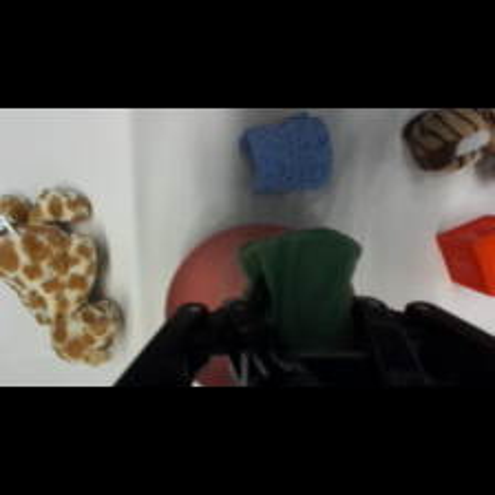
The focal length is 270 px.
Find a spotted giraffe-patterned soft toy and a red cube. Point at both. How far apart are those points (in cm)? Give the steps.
Spotted giraffe-patterned soft toy: at (51, 272), depth ≈ 25.5 cm
Red cube: at (467, 250), depth ≈ 24.8 cm
Gap across the image ≈ 39.2 cm
Depth gap = 25.5 - 24.8 = 0.7 cm
Total distance = sqrt(gap across the image^2 + depth gap^2) = sqrt(39.2^2 + 0.7^2) = 39.2 cm
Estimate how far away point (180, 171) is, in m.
0.28
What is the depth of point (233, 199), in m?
0.28
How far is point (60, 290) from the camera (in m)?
0.26
